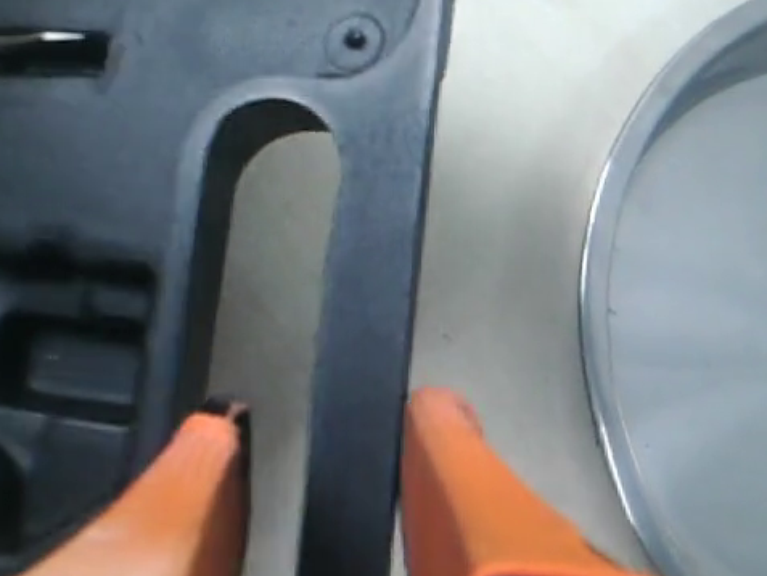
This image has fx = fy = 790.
**How far is the bowl near (721, 340) from the end effector fingertips? Roughly is fine. Don't use digits.**
one hundred ninety-six millimetres

